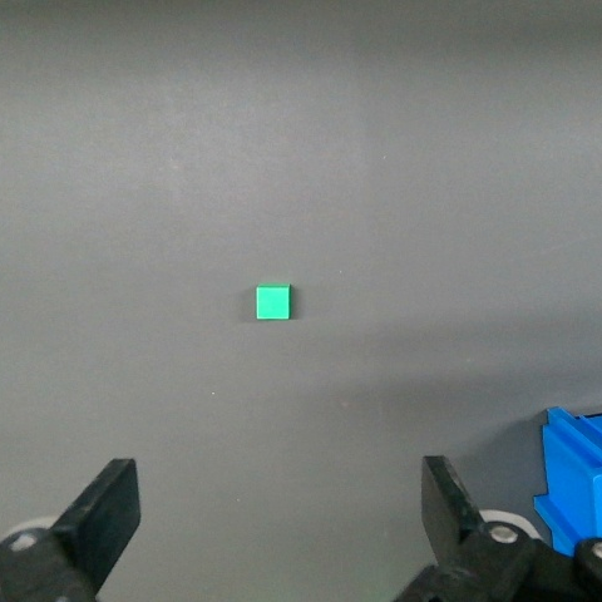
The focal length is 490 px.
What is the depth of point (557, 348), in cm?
57.5
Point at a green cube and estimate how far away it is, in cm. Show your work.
Position in the image: (274, 295)
Opposite edges: (273, 284), (273, 319)
Size in pixels = 319 - 284 = 35 px
Actual size ≈ 3.9 cm
Distance from the camera = focal length * actual size / size in pixels = 490 * 3.9 / 35 = 54.6 cm
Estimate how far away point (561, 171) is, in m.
0.54
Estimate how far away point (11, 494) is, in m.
0.61
